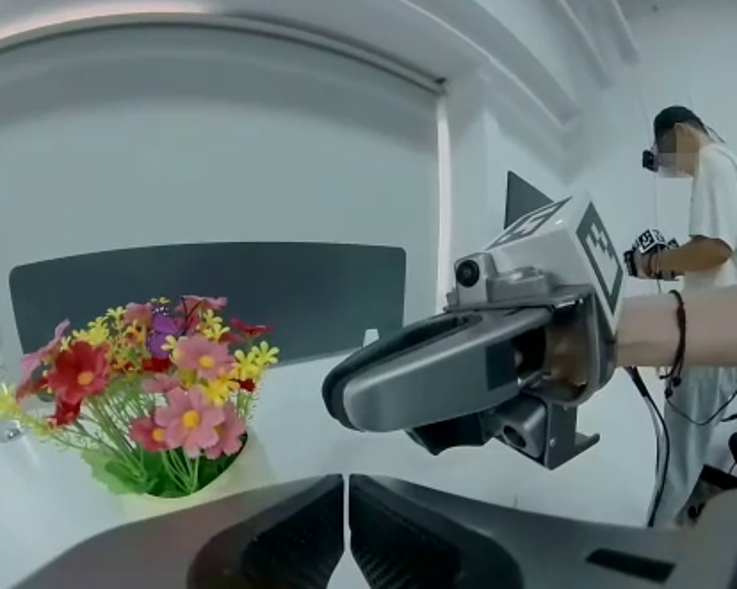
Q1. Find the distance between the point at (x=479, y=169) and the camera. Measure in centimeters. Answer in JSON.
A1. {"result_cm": 100.7}

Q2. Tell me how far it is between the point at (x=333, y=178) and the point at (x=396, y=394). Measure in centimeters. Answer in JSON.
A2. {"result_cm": 86.3}

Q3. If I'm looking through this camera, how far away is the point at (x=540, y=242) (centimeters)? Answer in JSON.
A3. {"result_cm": 13.2}

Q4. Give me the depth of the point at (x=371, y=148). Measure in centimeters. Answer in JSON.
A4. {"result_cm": 91.3}

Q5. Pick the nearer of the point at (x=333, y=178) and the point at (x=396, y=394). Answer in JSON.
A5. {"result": "point at (x=396, y=394)"}

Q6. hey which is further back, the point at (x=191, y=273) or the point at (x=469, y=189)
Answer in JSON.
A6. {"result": "point at (x=469, y=189)"}

